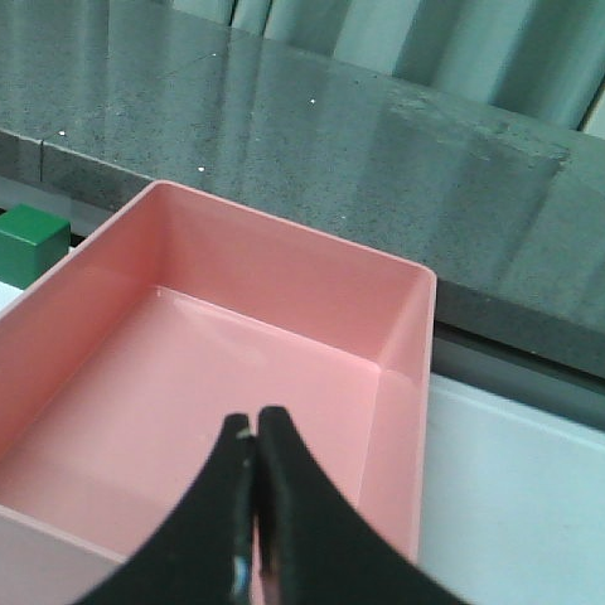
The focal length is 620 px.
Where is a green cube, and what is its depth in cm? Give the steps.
Pixel: (27, 240)
Edge pixels: (10, 284), (36, 209)
Size in pixels = √((36 - 10)² + (284 - 209)²) = 79 px
Actual size ≈ 6.6 cm
Distance from the camera = focal length · actual size / size in pixels = 620 · 6.6 / 79 = 51.8 cm
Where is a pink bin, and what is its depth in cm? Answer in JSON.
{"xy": [27, 465], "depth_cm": 36.8}
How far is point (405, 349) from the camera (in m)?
0.45
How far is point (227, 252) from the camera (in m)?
0.51
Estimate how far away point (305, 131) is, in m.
0.71
